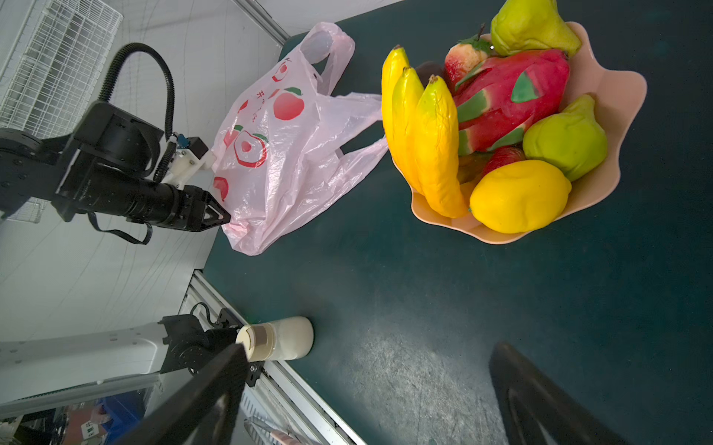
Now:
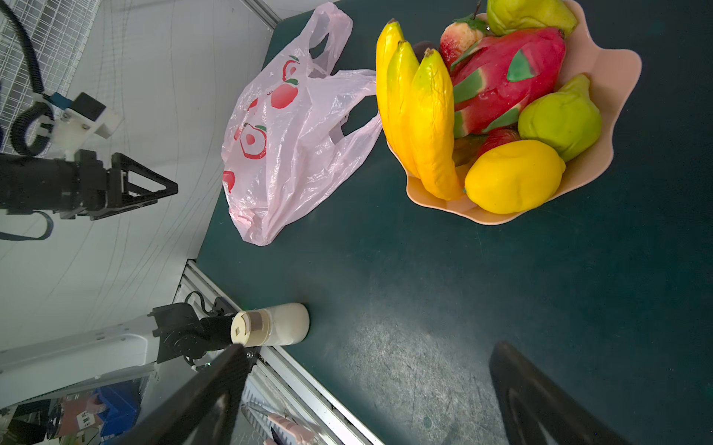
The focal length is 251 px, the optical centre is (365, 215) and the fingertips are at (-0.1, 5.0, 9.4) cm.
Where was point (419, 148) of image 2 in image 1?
[423, 169]
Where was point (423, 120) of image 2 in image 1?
[427, 143]
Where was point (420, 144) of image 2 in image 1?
[424, 165]
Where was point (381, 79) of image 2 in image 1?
[386, 101]
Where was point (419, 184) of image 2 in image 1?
[424, 202]
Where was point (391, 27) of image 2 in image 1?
[396, 53]
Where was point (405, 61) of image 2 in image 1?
[410, 85]
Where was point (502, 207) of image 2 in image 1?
[507, 227]
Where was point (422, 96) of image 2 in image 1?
[426, 120]
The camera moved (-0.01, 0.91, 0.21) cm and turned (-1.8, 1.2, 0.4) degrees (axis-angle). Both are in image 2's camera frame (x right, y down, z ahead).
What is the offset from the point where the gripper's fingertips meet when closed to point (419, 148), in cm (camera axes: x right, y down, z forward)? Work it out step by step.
In image 1: (423, 169)
Lens distortion: small, but non-square pixels can throw off triangulation
Depth ≈ 22.1 cm
Right of the camera ≈ 4.7 cm
Down from the camera ≈ -5.5 cm
From the fingertips = (right, down, depth) − fingertips = (4.7, -5.5, 22.1) − (-0.1, 5.0, 9.4) = (4.8, -10.5, 12.7) cm
Between the fingers? no
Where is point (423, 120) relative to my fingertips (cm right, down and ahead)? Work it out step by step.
In image 1: (427, 143)
Lens distortion: small, but non-square pixels can throw off triangulation
Depth ≈ 19.6 cm
Right of the camera ≈ 4.5 cm
Down from the camera ≈ -6.9 cm
From the fingertips = (right, down, depth) − fingertips = (4.5, -6.9, 19.6) − (-0.1, 5.0, 9.4) = (4.6, -11.9, 10.2) cm
Between the fingers? no
